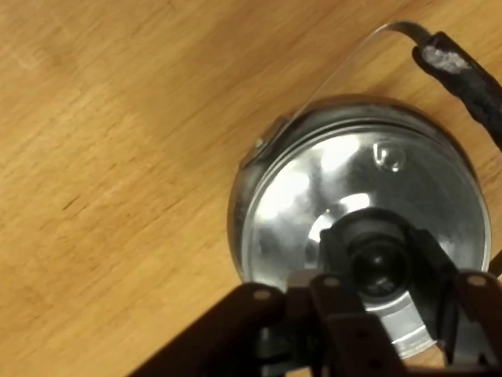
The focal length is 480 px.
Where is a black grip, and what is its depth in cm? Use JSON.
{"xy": [446, 63], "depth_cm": 18.2}
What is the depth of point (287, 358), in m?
0.12
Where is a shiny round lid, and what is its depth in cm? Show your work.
Pixel: (354, 168)
Edges: (247, 211), (479, 190)
Size in the image = sqrt((479 - 247)**2 + (211 - 190)**2) = 233 px
Physical size ~ 8.8 cm
Depth = focal length * physical size / size in the image = 480 * 8.8 / 233 = 18.1 cm
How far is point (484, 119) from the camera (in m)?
0.19
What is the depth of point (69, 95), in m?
0.24
